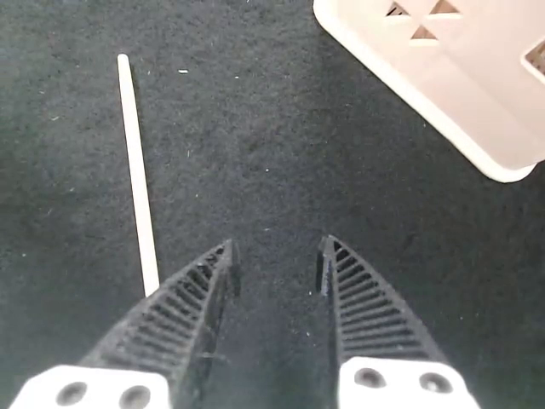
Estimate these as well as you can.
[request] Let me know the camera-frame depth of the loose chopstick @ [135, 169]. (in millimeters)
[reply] The camera is 167 mm from the loose chopstick @ [135, 169].
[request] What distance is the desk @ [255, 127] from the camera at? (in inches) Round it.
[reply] It's 7 in away.
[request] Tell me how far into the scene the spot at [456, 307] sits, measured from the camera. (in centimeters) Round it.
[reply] It's about 17 cm away.
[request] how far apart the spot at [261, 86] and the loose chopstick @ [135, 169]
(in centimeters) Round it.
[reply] Somewhere around 7 cm.
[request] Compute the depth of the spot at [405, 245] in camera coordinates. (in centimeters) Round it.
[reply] The spot at [405, 245] sits about 18 cm away.
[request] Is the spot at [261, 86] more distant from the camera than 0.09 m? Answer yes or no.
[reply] yes
